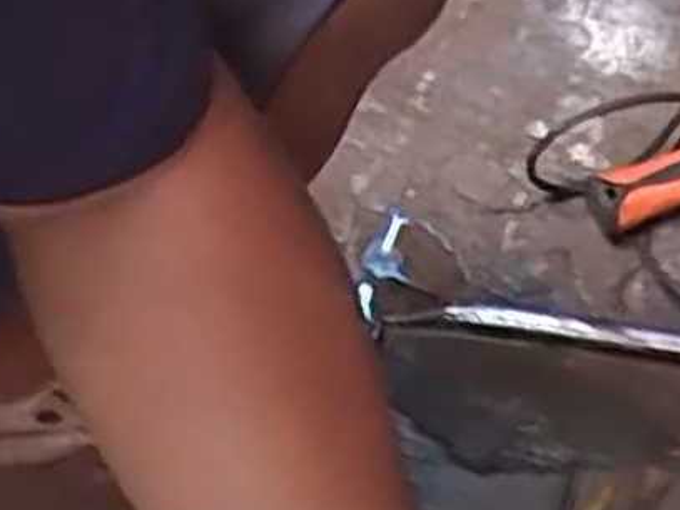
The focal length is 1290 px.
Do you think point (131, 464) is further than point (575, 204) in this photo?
No

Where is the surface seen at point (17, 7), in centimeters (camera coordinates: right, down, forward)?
(-7.4, -5.7, 29.7)

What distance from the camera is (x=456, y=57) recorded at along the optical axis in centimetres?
92.6

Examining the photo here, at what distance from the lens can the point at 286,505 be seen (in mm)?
374

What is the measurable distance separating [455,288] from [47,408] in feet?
0.906

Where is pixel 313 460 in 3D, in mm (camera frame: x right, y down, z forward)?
(-8, 59, 372)

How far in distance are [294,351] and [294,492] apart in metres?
0.041

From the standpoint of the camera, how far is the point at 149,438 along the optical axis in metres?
0.382

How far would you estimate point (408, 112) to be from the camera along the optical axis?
2.991 feet

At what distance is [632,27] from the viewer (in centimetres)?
92.1

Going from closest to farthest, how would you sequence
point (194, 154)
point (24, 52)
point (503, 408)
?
point (24, 52), point (194, 154), point (503, 408)

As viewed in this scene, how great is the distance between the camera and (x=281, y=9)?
0.405 meters

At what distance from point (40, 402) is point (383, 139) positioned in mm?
304

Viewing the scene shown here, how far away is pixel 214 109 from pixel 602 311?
1.720ft

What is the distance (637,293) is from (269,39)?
1.637 ft

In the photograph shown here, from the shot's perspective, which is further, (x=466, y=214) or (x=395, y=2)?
(x=466, y=214)

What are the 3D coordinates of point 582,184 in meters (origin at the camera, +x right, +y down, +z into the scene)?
(0.162, -0.047, 0.866)

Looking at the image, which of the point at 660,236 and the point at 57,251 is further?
the point at 660,236

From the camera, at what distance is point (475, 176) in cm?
89.0

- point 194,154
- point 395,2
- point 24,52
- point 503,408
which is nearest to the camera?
point 24,52

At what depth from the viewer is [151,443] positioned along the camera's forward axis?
38.3cm

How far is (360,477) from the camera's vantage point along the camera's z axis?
37.2 cm

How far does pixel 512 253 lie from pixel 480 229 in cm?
2.7
